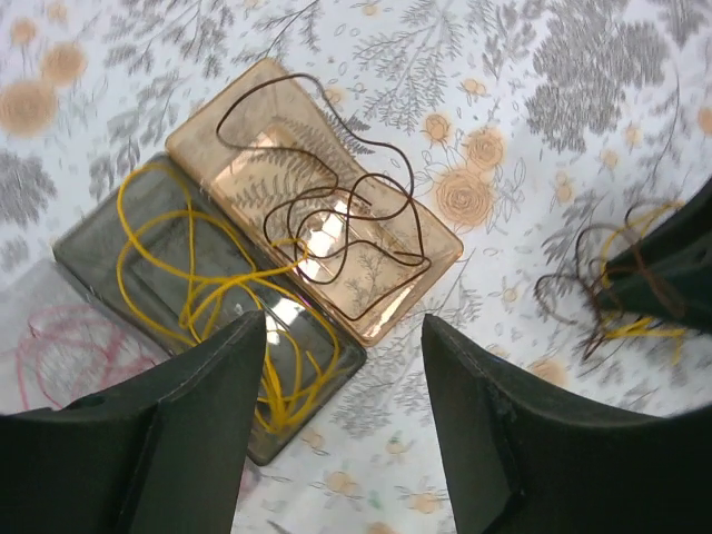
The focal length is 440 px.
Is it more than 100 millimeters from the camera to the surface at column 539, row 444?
No
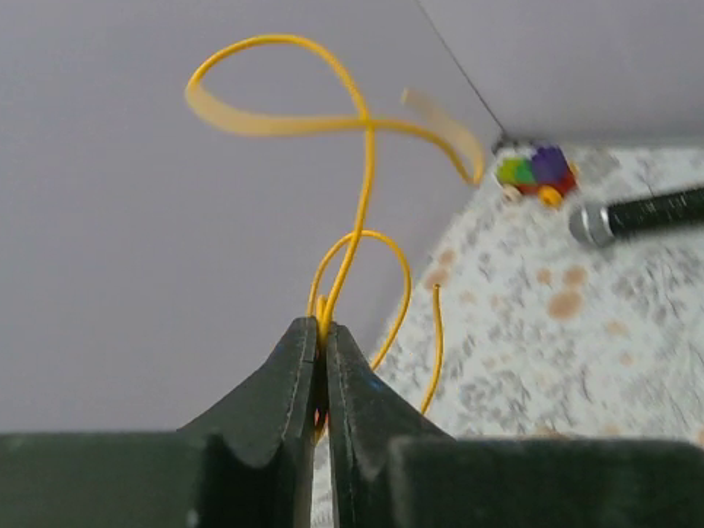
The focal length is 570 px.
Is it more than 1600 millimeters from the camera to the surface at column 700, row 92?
No
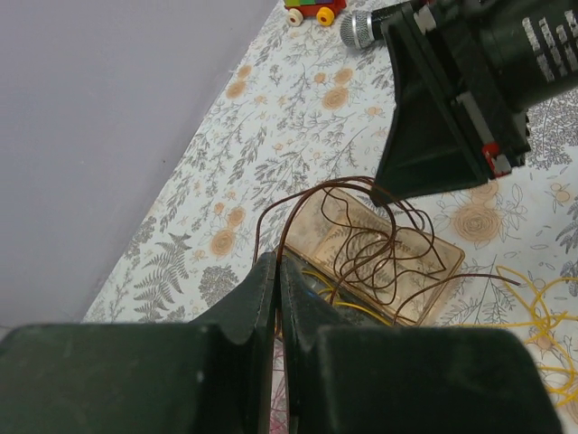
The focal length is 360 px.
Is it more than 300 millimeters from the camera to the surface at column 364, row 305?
Yes
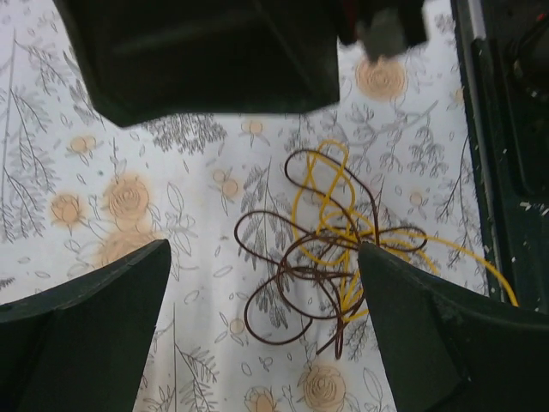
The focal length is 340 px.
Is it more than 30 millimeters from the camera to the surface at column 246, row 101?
Yes
